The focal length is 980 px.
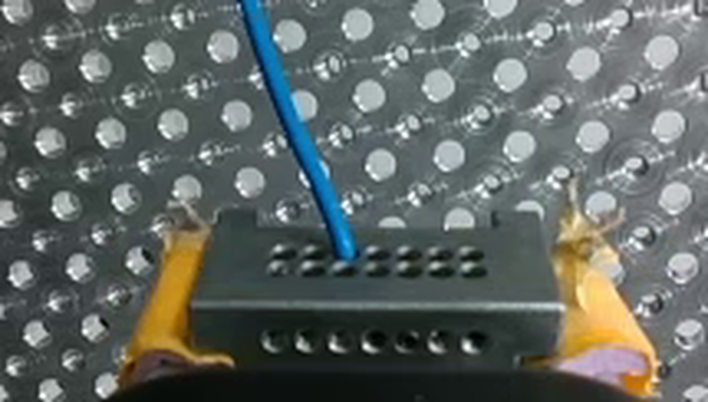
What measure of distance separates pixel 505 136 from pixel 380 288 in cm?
16.9

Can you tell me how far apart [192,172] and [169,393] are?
0.217 metres

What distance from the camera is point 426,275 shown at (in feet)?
0.388

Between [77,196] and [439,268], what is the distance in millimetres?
212

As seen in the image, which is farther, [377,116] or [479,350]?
[377,116]

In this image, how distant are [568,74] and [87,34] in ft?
0.463

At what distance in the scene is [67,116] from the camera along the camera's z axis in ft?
0.993

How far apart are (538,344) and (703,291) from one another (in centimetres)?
18.1

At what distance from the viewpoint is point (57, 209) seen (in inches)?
12.23

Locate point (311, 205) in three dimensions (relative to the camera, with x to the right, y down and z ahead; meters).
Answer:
(-0.013, 0.001, 0.294)

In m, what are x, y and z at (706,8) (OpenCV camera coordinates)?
(0.093, -0.051, 0.260)

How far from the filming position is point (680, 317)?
0.281 meters

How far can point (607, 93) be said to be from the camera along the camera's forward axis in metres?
0.270

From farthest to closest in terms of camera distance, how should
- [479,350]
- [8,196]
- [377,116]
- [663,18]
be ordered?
[8,196]
[377,116]
[663,18]
[479,350]

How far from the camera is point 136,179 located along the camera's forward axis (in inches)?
11.93

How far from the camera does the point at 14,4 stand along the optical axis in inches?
11.71

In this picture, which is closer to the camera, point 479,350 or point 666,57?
point 479,350

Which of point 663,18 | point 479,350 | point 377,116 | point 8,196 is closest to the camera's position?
point 479,350

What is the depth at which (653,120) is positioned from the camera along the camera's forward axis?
0.884 feet

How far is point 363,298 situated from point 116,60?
0.658 ft

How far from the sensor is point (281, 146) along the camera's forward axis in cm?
29.2

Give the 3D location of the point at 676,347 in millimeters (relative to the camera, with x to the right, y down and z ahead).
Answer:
(93, 42, 283)

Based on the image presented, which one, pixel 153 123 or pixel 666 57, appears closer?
pixel 666 57
